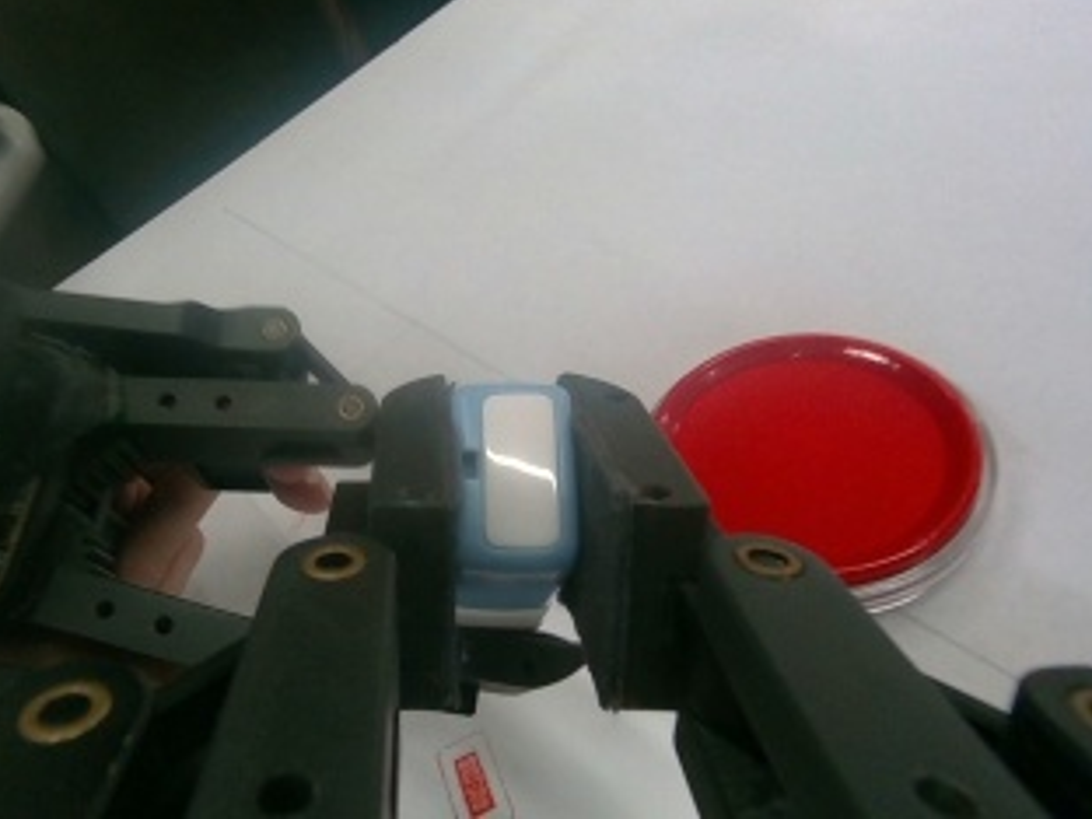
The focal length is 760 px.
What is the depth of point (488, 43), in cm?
45.2
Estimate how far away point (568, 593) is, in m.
0.091
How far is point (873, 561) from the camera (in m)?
0.164
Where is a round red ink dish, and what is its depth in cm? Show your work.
Pixel: (820, 428)
Endpoints: (691, 375), (968, 523)
Span in the image = sqrt((968 - 691)^2 + (523 - 375)^2) = 314 px
True span: about 7.4 cm
Depth = focal length * true span / span in the image = 760 * 7.4 / 314 = 17.9 cm
